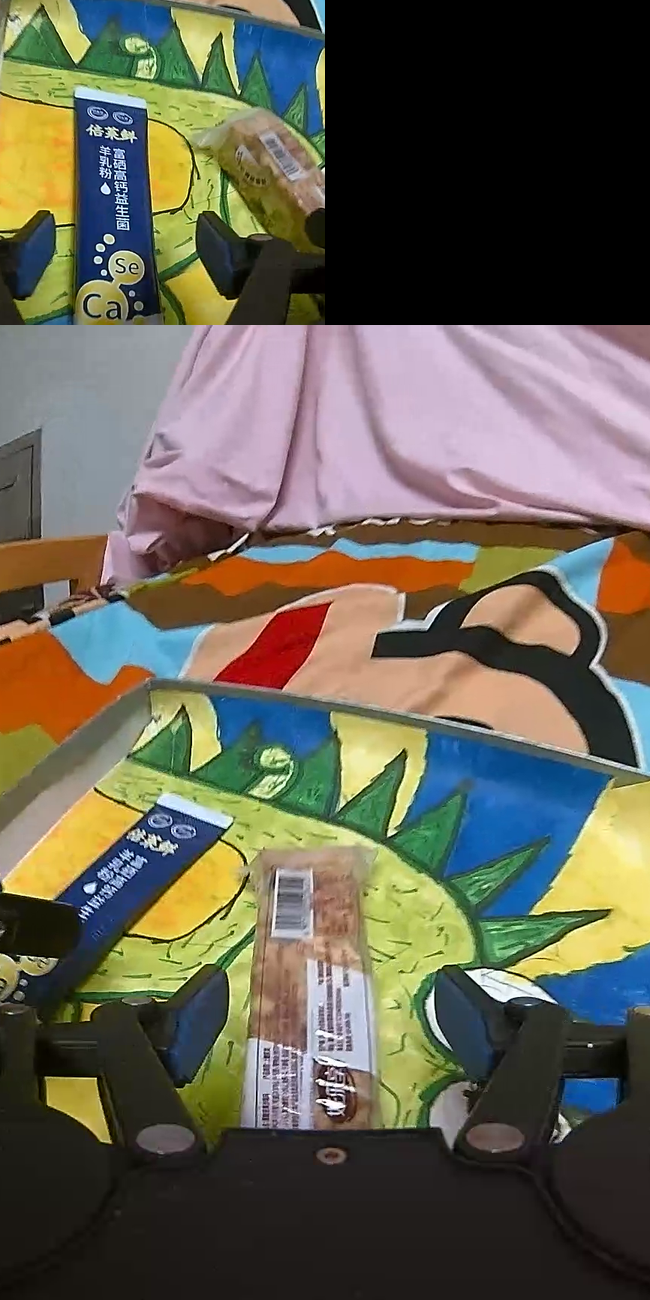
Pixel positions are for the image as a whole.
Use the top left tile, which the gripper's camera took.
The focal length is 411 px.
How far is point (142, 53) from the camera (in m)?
0.28
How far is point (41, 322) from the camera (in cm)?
15.4
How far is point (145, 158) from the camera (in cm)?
22.4
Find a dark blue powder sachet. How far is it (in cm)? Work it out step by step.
Location: (115, 207)
Edge pixels: (76, 209), (151, 209)
Apparent size = 151 - 76 = 75 px
Physical size ~ 3.7 cm
Depth = focal length * physical size / apparent size = 411 * 3.7 / 75 = 20.3 cm
